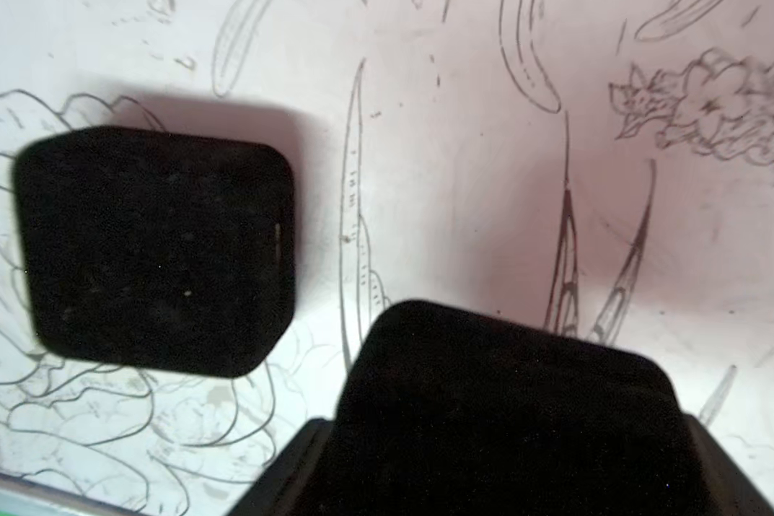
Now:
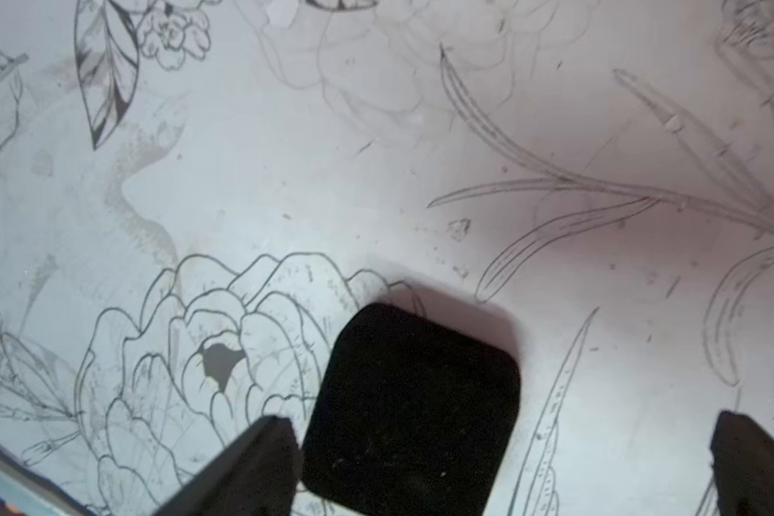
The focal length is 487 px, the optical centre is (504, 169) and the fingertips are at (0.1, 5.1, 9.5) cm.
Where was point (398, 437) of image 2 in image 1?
[119, 263]
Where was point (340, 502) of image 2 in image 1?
[101, 360]
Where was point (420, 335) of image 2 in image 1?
[98, 140]
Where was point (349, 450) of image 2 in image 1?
[72, 296]
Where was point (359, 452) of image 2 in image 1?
[84, 295]
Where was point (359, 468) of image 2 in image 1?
[93, 313]
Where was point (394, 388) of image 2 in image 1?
[95, 208]
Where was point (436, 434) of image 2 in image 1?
[161, 247]
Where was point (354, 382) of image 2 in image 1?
[43, 213]
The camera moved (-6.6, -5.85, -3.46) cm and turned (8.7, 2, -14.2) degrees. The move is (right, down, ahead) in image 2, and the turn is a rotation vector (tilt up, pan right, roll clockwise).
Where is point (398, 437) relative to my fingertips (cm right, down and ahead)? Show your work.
Same point in image 1: (119, 263)
Lens distortion: small
With the camera's turn undone = (119, 263) rotated by (-8.7, -2, 14.2) degrees = (58, 239)
Disparity in x = 58 − 398 = -340 px
Pixels from centre = 58 − 504 = -446 px
Depth = (focal length × move right − pixels from centre × move ahead) ÷ disparity = (487 × (-6.6) − (-446) × (-3.46)) ÷ (-340) = (-3214.2 − 1543.16) ÷ (-340) = -4757.36 ÷ (-340) = 14.0 cm
Right of the camera ≈ -3.0 cm
Down from the camera ≈ 7.2 cm
Offset = (right, down, depth) − fingertips = (-3.0, 7.2, 14.0) − (0.1, 5.1, 9.5) = (-3.1, 2.1, 4.5) cm
Between the fingers? no
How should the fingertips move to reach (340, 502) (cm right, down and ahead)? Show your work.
Same point in image 1: (101, 360)
Lens distortion: small
With the camera's turn undone = (101, 360) rotated by (-8.7, -2, 14.2) degrees = (-2, 338)
Disparity in x = -2 − 340 = -342 px
Pixels from centre = -2 − 504 = -506 px
Depth = (focal length × move right − pixels from centre × move ahead) ÷ disparity = (487 × (-6.6) − (-506) × (-3.46)) ÷ (-342) = (-3214.2 − 1750.76) ÷ (-342) = -4964.96 ÷ (-342) = 14.5 cm
Right of the camera ≈ -4.9 cm
Down from the camera ≈ 9.3 cm
Offset = (right, down, depth) − fingertips = (-4.9, 9.3, 14.5) − (0.1, 5.1, 9.5) = (-5.0, 4.2, 5.0) cm
Between the fingers? no
